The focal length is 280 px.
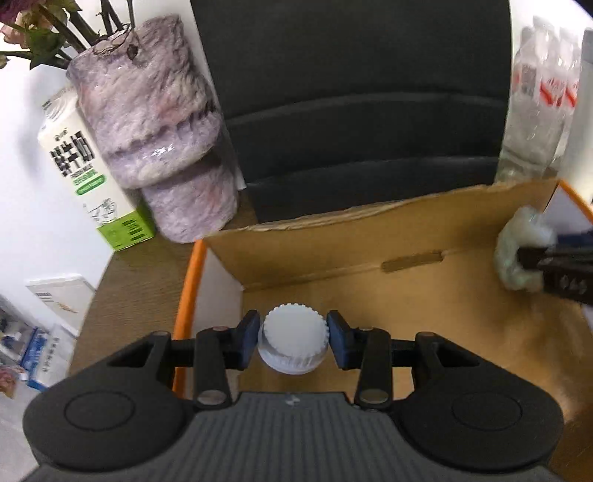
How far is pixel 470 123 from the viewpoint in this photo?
19.2 centimetres

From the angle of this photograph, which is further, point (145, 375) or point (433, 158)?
point (433, 158)

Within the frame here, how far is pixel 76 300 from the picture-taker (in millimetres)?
659

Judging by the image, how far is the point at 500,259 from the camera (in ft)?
0.607

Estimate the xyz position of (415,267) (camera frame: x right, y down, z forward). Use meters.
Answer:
(0.103, 0.016, 0.220)

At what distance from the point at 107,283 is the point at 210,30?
1.017ft

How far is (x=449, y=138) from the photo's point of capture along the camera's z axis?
0.207 meters

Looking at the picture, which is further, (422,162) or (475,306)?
(422,162)

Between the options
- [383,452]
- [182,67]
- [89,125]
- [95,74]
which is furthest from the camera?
[89,125]

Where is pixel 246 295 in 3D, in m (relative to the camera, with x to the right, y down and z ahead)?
(-0.042, 0.041, 0.238)

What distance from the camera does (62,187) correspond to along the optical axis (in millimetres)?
373

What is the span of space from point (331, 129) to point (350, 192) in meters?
0.066

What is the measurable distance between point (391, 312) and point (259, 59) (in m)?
0.217

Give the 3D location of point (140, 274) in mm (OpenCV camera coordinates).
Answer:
(-184, 31, 294)

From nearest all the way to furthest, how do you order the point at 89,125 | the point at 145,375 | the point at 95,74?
1. the point at 145,375
2. the point at 95,74
3. the point at 89,125

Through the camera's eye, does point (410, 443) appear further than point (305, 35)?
No

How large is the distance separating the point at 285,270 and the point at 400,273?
0.318ft

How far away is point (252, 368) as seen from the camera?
193 mm

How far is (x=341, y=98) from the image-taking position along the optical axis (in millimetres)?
195

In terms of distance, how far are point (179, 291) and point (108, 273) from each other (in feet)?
0.460

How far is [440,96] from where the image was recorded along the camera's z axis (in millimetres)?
182

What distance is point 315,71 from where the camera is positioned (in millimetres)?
180

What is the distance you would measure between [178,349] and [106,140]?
0.215 metres
